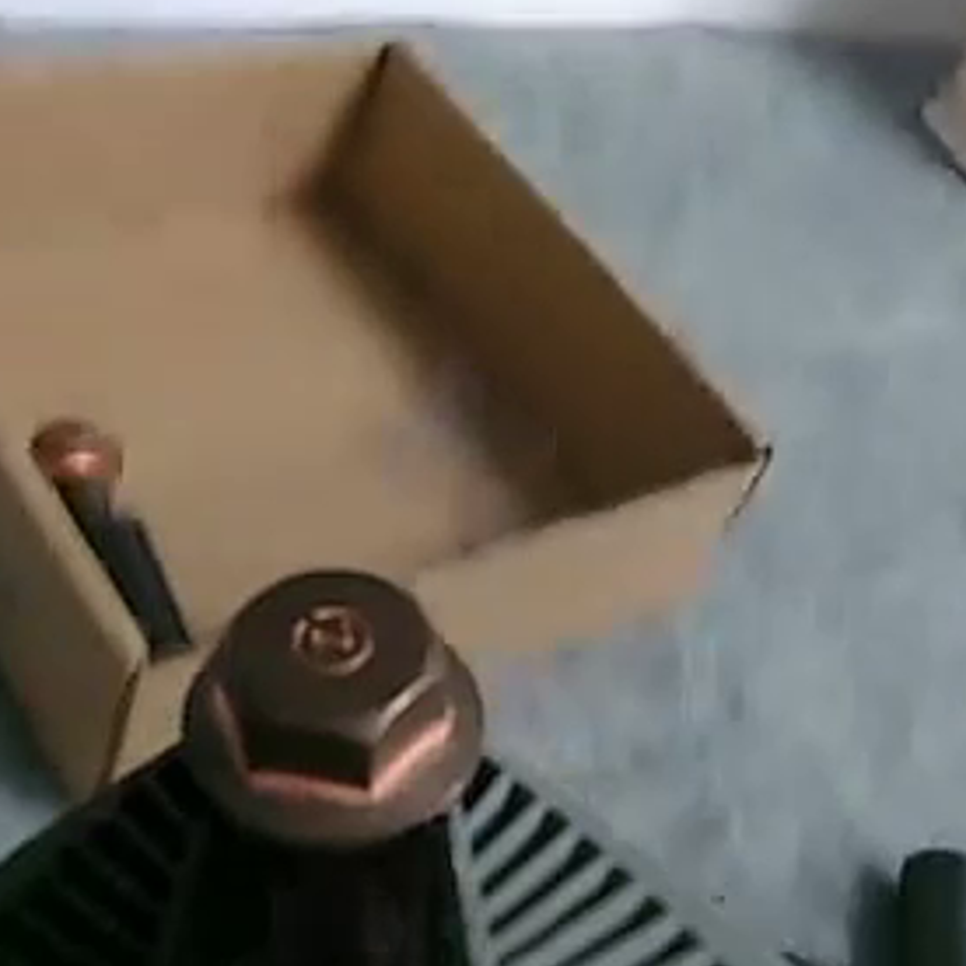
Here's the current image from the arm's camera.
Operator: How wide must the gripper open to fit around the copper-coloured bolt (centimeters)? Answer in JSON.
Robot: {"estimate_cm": 1.9}
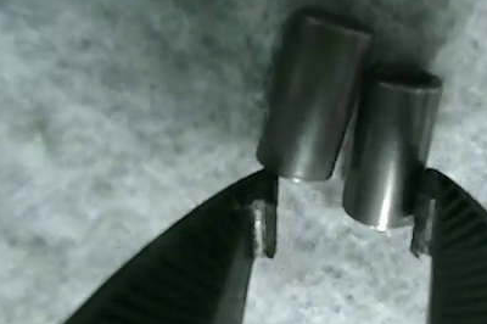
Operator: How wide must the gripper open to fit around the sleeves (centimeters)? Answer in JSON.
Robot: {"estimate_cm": 1.8}
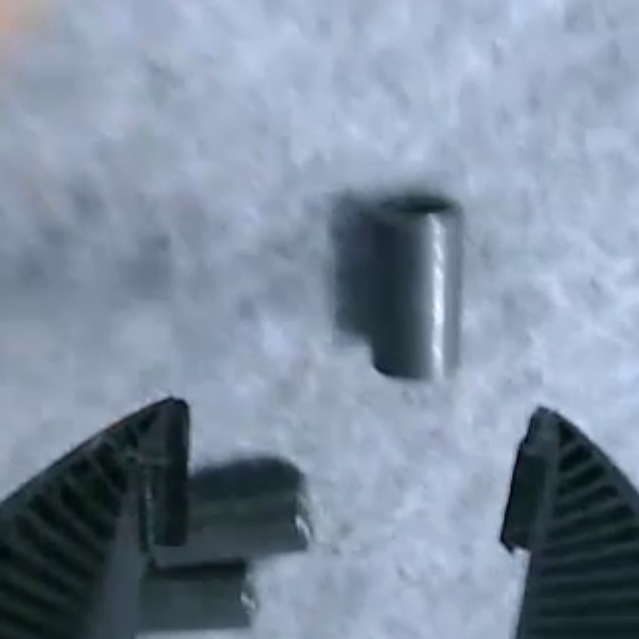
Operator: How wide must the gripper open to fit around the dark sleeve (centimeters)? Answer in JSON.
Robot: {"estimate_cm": 1.8}
